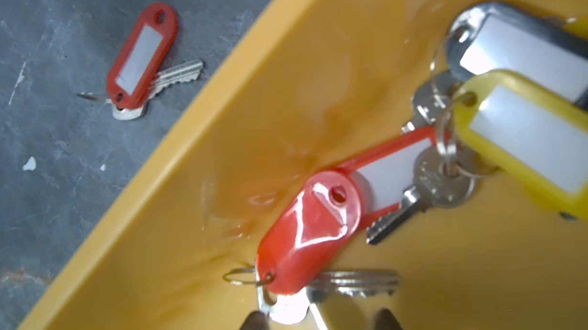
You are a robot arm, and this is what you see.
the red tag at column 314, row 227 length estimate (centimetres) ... 4.6
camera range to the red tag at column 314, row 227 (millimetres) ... 102
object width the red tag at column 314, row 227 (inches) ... 0.8
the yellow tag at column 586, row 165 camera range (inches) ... 3.0
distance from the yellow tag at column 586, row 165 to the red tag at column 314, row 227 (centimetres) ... 7.3
